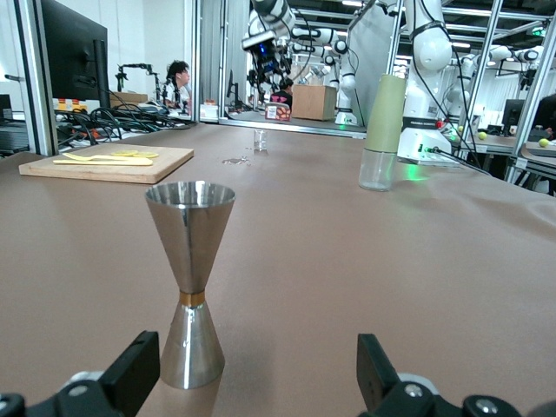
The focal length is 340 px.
Measured from the camera, the farther of pixel (419, 221) and pixel (451, 169) is pixel (451, 169).
Measured from the camera, the farther of pixel (52, 129) and pixel (132, 326) is pixel (52, 129).
Measured from the camera, the farther of pixel (485, 225) and pixel (460, 361) is pixel (485, 225).
Pixel (194, 202) appears at a camera distance of 183 mm.
A string stretched from pixel (451, 169) to pixel (485, 225) would measure 623 mm.
